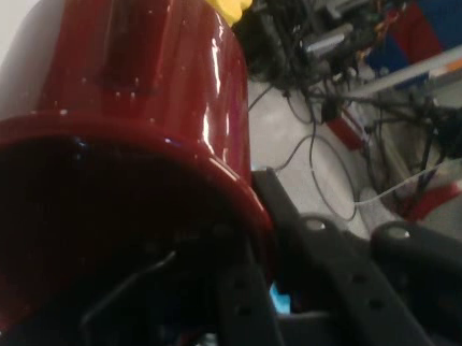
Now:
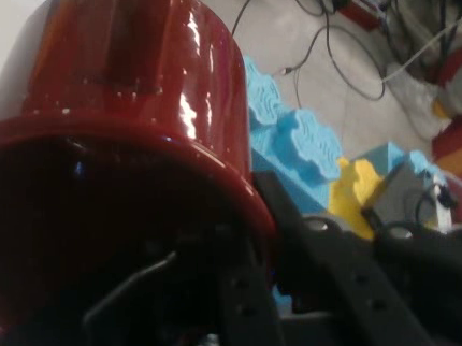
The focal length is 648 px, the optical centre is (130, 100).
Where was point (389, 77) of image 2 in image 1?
[362, 203]
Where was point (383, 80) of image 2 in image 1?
[355, 203]
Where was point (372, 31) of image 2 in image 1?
[353, 151]
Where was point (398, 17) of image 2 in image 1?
[379, 143]
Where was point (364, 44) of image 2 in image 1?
[344, 162]
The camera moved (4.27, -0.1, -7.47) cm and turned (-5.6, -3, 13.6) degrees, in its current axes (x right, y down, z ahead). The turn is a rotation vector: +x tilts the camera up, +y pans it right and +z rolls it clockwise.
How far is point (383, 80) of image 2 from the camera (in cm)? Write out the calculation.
Match in image 1: (355, 203)
Lens distortion: small
Without the rotation = (355, 203) rotated by (5.6, 3, -13.6) degrees = (403, 81)
Parallax in x = 403 - 383 = 20 px
Pixels from centre = 403 - 130 = 273 px
Depth = (focal length · move right - pixels from centre · move ahead) / parallax = (648 · 4.27 - 273 · (-7.47)) / 20 = (2766.96 - (-2039.31)) / 20 = 4806.27 / 20 = 240.3 cm
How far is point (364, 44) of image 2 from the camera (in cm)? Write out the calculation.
Match in image 1: (344, 162)
Lens distortion: small
Without the rotation = (344, 162) rotated by (5.6, 3, -13.6) degrees = (383, 43)
Parallax in x = 383 - 364 = 19 px
Pixels from centre = 383 - 130 = 253 px
Depth = (focal length · move right - pixels from centre · move ahead) / parallax = (648 · 4.27 - 253 · (-7.47)) / 19 = (2766.96 - (-1889.91)) / 19 = 4656.87 / 19 = 245.1 cm
